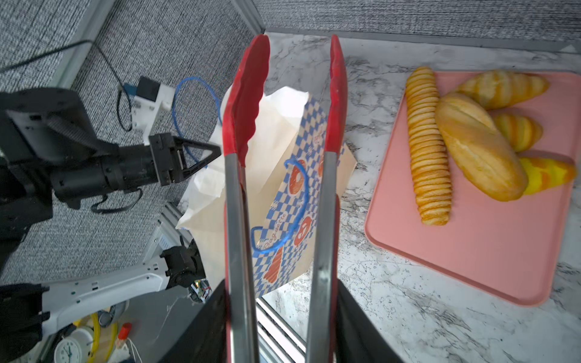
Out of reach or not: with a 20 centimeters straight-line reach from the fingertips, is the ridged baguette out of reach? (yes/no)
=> yes
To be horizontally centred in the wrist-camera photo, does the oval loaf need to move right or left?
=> left
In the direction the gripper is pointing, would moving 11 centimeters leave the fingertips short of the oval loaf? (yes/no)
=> yes
